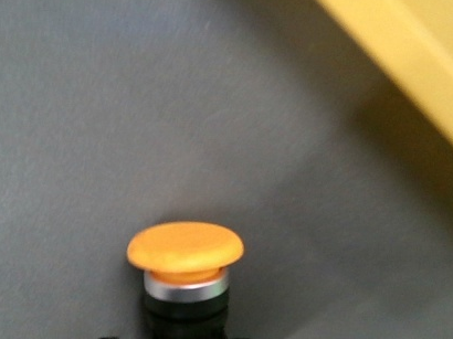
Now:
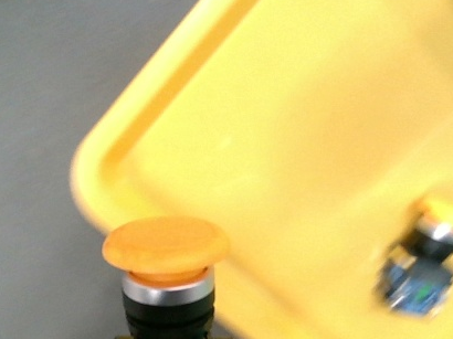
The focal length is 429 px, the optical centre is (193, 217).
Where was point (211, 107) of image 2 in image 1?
out of view
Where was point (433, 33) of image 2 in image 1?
out of view
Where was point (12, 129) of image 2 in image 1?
out of view
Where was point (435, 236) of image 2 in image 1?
out of view
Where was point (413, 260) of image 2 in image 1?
out of view
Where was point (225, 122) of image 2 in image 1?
out of view
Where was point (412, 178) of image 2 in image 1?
out of view
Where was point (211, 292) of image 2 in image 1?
moved
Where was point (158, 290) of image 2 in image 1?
moved
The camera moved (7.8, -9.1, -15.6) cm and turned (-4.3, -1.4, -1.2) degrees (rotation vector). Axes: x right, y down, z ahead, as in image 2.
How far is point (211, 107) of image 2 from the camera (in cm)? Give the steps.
Match in image 1: out of view, so can't triangulate
Depth by eye ≈ 26.9 cm
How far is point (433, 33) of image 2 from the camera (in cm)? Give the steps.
Match in image 1: out of view, so can't triangulate
Depth by eye ≈ 26.0 cm
